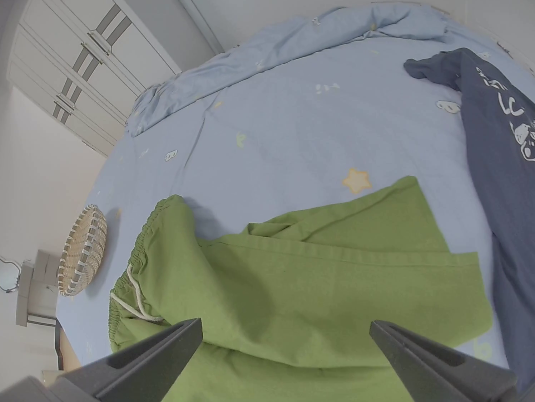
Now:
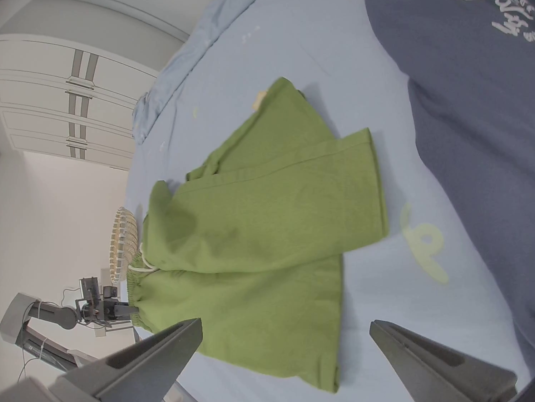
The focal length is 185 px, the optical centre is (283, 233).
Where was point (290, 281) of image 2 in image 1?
[389, 383]
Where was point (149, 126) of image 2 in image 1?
[153, 122]
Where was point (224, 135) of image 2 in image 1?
[298, 196]
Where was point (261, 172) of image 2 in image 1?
[372, 273]
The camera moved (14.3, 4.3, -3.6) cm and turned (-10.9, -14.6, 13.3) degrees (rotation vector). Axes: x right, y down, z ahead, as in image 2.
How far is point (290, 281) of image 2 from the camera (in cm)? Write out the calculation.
In image 1: (389, 383)
Lens distortion: too large to triangulate
Depth: about 14.8 cm
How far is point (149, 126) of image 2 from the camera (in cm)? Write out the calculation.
In image 1: (153, 122)
Lens distortion: too large to triangulate
Depth: about 68.1 cm
